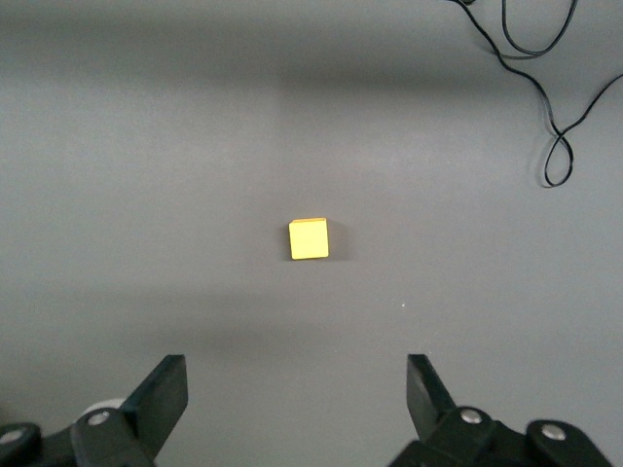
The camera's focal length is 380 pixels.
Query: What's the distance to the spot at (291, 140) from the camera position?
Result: 549 millimeters
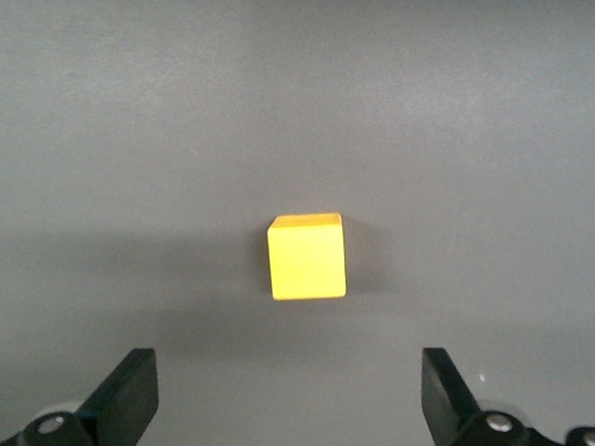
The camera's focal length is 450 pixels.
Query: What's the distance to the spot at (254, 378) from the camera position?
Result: 372 millimeters
